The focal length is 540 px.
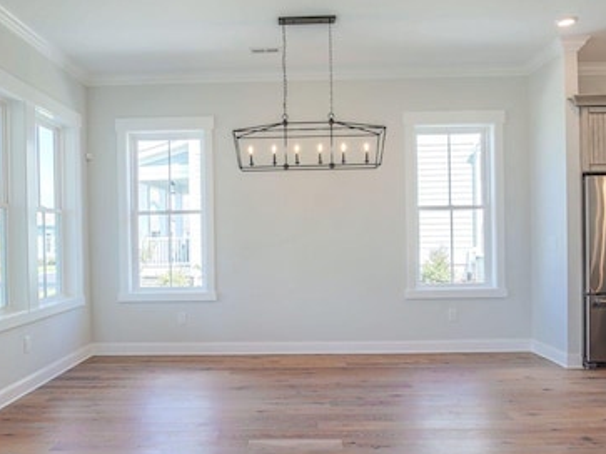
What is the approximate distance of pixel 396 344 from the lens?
555 cm

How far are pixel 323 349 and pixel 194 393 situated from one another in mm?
1749

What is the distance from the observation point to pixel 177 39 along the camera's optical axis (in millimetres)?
4567

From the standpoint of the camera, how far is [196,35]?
450 cm

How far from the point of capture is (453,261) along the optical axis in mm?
5710

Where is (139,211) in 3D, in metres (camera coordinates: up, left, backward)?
(0.16, 1.73, -5.64)

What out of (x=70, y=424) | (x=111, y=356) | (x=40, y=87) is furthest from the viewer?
(x=111, y=356)

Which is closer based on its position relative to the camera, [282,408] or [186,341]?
[282,408]

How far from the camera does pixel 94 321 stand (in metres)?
5.51

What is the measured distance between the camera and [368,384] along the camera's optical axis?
439 centimetres

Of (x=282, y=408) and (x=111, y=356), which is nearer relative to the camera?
(x=282, y=408)

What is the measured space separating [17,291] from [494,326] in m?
4.47

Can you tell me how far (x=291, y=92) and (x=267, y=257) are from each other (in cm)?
170

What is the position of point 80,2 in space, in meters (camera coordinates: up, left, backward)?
(1.58, 1.58, -3.80)

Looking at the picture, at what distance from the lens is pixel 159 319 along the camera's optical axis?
552 centimetres

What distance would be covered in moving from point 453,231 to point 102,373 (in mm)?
3718

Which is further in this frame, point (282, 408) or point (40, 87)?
point (40, 87)

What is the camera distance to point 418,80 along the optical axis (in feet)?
18.4

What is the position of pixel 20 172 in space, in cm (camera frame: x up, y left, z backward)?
(42, 223, -417)

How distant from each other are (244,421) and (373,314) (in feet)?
7.72

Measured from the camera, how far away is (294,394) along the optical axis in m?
4.12

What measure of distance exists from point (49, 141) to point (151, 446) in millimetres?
3172

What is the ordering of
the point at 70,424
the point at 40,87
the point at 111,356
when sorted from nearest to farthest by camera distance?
1. the point at 70,424
2. the point at 40,87
3. the point at 111,356
